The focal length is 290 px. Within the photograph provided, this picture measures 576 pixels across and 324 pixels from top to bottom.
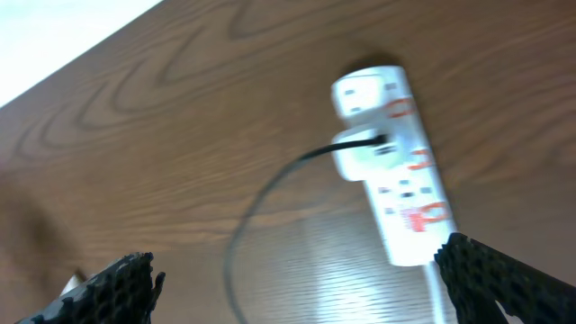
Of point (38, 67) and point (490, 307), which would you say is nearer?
point (490, 307)

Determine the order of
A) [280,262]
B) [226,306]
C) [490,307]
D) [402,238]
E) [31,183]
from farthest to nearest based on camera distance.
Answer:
[31,183]
[226,306]
[280,262]
[402,238]
[490,307]

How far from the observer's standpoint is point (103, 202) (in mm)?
491

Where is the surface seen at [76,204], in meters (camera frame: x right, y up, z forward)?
(-0.375, -0.079, 0.518)

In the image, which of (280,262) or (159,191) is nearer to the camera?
(280,262)

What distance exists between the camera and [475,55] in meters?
0.29

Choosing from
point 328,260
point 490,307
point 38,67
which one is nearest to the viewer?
point 490,307

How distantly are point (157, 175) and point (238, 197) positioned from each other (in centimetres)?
14.3

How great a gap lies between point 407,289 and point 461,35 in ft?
0.90

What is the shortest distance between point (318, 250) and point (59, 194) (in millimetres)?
489

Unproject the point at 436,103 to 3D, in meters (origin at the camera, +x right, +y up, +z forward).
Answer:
(0.159, 0.060, 0.304)

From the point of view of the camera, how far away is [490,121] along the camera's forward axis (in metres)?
0.29

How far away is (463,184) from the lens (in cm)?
30.0

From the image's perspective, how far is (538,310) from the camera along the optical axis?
5.6 centimetres

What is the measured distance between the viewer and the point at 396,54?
313mm

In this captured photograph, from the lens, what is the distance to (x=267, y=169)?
14.83 inches

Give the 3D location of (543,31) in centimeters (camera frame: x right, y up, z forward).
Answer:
(24.0, 12.0, 27.0)

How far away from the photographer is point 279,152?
0.37 m

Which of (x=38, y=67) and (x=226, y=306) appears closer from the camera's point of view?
(x=226, y=306)

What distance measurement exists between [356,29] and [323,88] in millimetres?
74

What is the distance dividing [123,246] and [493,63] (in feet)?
1.85

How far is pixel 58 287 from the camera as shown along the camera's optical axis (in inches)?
21.79

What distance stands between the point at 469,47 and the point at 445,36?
2.5cm
